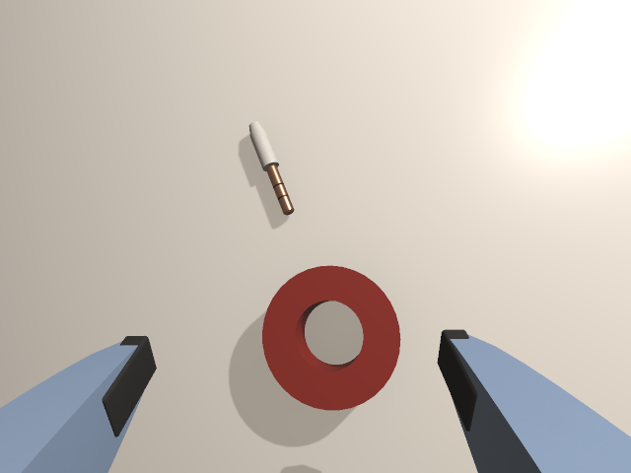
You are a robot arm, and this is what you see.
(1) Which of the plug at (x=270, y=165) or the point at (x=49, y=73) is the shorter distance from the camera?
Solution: The plug at (x=270, y=165).
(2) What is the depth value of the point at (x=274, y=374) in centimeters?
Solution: Approx. 16.6 centimetres.
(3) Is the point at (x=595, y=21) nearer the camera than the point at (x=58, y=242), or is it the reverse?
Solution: The point at (x=595, y=21).
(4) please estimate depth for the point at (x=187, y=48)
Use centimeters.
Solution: Approx. 23.6 centimetres.
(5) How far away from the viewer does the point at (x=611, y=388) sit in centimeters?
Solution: Approx. 15.5 centimetres.
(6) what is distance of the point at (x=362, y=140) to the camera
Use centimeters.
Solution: Approx. 19.9 centimetres.
